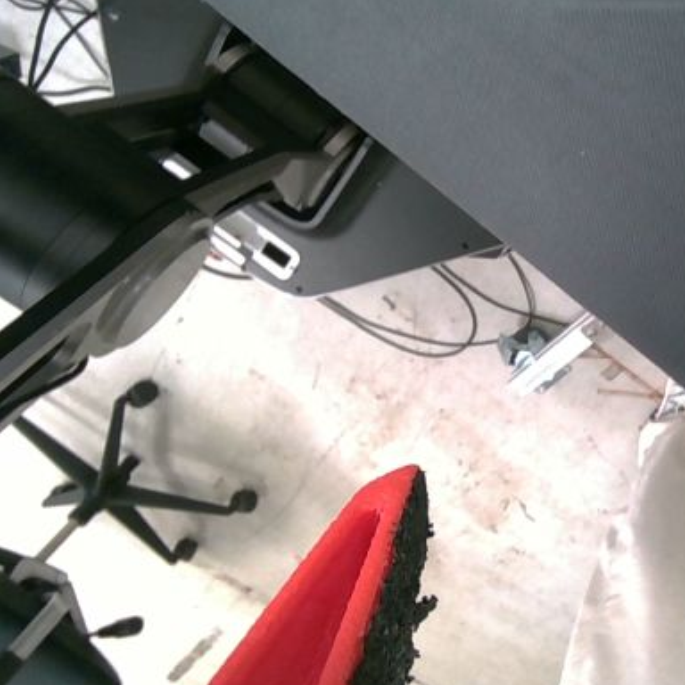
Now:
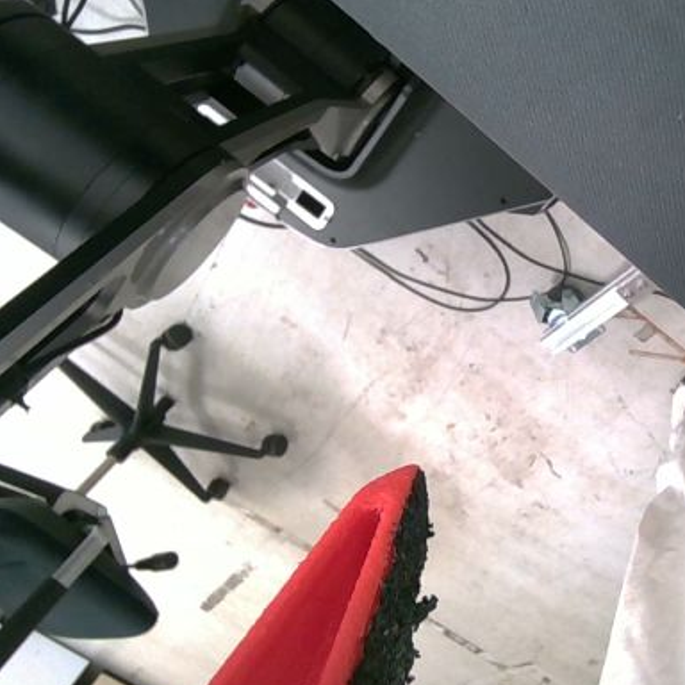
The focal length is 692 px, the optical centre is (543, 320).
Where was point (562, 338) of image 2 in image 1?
[530, 379]
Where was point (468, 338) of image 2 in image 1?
[437, 383]
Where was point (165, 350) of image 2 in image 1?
[129, 408]
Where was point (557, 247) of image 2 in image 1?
[521, 289]
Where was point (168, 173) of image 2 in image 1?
[133, 225]
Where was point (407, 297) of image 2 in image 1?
[375, 344]
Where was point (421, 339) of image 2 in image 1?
[391, 387]
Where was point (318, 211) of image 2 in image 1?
[283, 261]
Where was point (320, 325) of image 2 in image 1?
[288, 376]
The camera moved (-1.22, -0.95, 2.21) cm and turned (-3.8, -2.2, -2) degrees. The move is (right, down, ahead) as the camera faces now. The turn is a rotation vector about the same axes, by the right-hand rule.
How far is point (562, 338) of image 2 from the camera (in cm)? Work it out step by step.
Same point in image 1: (530, 379)
Lens distortion: small
Corrected for the turn = (530, 379) rotated by (3.8, 2.2, 2) degrees = (555, 333)
Shift in x = 555 - 562 = -7 px, too small to triangulate
Depth by eye: about 129.6 cm
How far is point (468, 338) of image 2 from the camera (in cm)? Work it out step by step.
Same point in image 1: (437, 383)
Lens distortion: small
Corrected for the turn = (437, 383) rotated by (3.8, 2.2, 2) degrees = (463, 333)
Shift in x = 463 - 468 = -5 px, too small to triangulate
Depth by eye: about 161.0 cm
